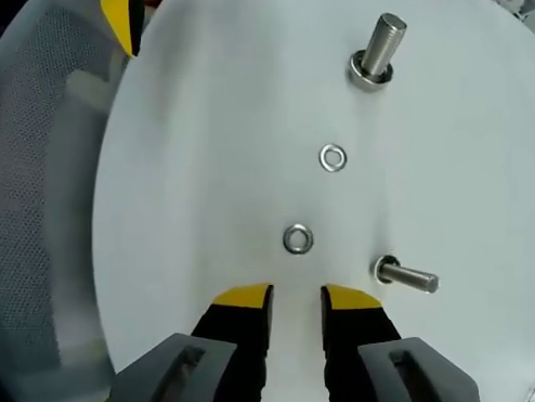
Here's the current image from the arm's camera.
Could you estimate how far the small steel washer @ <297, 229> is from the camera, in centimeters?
Roughly 14.6 cm.
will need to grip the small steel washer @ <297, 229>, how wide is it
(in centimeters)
Roughly 2.0 cm.
